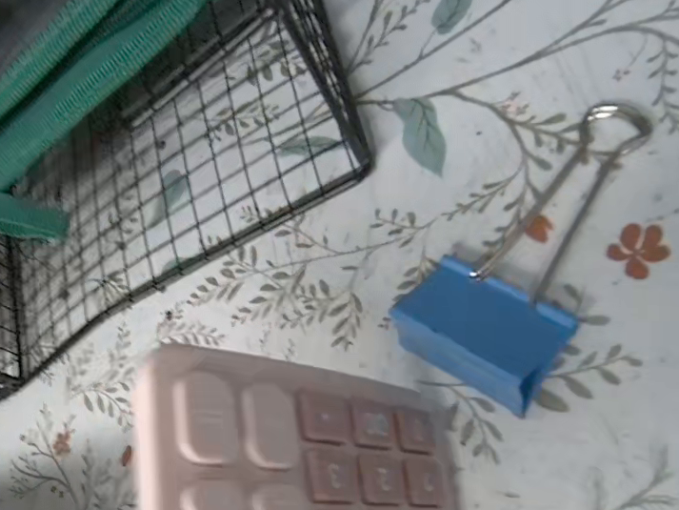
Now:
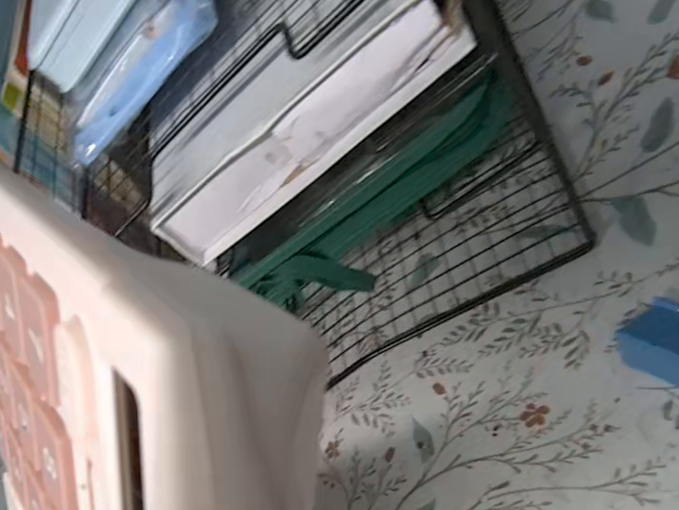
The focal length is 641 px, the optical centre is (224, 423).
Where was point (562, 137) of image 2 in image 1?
[335, 6]
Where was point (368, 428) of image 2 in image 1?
[102, 417]
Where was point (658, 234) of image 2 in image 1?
[449, 158]
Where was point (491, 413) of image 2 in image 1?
hidden
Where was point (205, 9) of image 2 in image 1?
out of view
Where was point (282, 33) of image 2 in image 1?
out of view
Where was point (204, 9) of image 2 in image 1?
out of view
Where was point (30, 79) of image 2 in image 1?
out of view
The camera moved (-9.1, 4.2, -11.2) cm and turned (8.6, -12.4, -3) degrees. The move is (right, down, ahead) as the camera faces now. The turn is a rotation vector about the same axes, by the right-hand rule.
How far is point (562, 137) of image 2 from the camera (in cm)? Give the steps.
Same point in image 1: (335, 6)
Lens distortion: small, but non-square pixels can throw off triangulation
Depth ≈ 40.1 cm
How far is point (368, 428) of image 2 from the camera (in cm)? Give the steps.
Same point in image 1: (102, 417)
Lens distortion: small
Without the rotation = (102, 417) rotated by (-8.6, 12.4, 3) degrees = (240, 511)
Parallax in x = 240 - 368 = -128 px
Pixels from centre = 240 - 224 = 16 px
Depth = (focal length × move right - pixels from centre × move ahead) / parallax = (641 × (-9.1) - 16 × (-11.2)) / (-128) = (-5833.1 - (-179.2)) / (-128) = -5653.9 / (-128) = 44.2 cm
